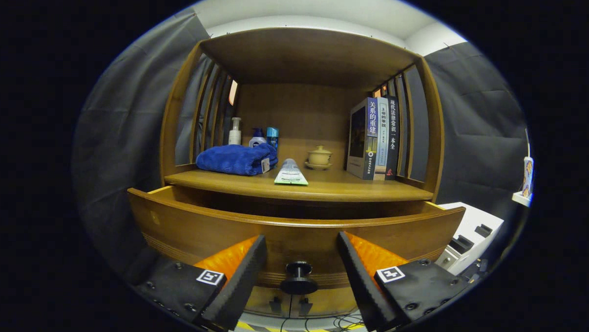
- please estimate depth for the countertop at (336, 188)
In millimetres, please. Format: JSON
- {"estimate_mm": 288}
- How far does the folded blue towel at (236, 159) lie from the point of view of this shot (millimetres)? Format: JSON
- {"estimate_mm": 346}
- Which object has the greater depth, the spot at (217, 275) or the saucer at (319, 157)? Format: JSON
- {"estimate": "saucer at (319, 157)"}
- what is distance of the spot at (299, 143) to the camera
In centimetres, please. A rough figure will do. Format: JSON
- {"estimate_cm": 60}
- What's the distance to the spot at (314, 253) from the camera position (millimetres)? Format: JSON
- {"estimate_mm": 144}
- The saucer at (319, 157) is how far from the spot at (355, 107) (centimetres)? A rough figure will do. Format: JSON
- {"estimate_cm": 23}
